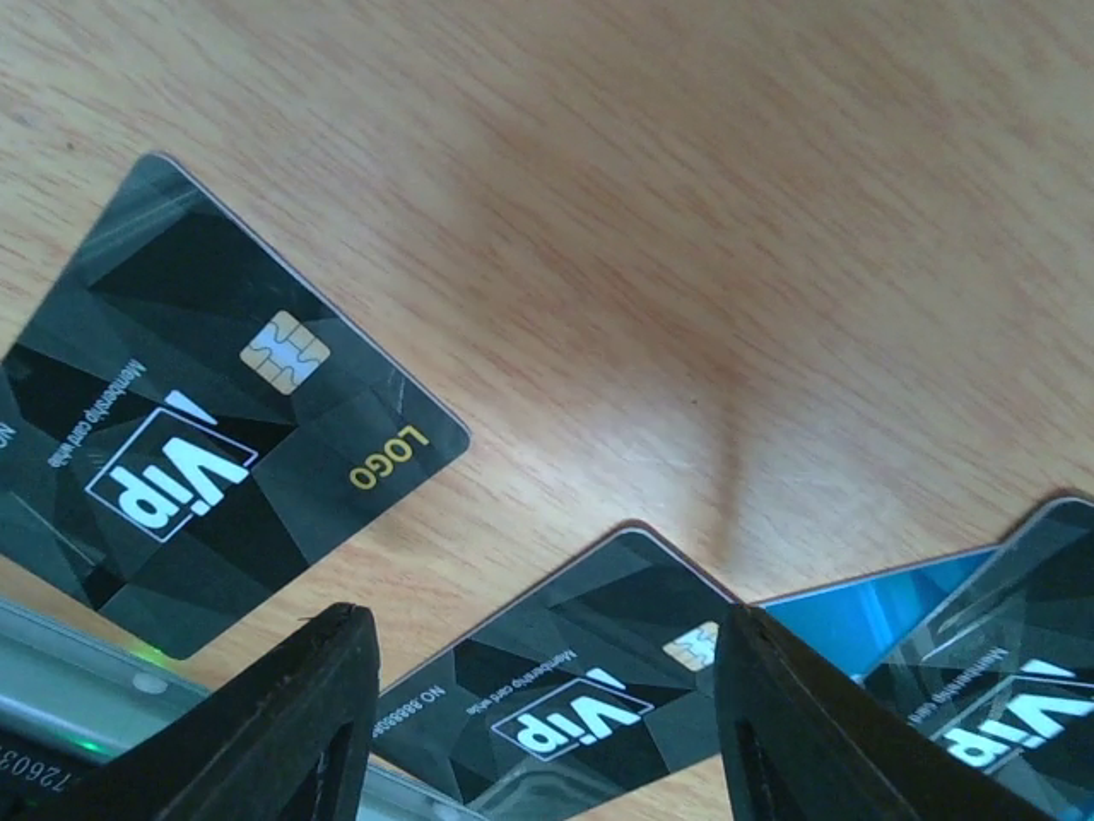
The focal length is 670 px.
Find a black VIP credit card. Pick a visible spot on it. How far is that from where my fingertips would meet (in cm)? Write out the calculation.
Where the fingertips would meet: at (546, 642), depth: about 9.5 cm
Black VIP credit card: at (207, 428), depth: about 9.8 cm
Forward = object depth - fingertip depth = 9.8 - 9.5 = 0.3 cm
Right of the fingertips: about -5.0 cm
Down from the fingertips: about -3.0 cm
Total distance = sqrt(forward^2 + right^2 + down^2) = sqrt(0.3^2 + (-5.0)^2 + (-3.0)^2) = 5.8 cm
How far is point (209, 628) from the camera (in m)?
0.12
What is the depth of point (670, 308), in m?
0.08
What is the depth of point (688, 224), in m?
0.08
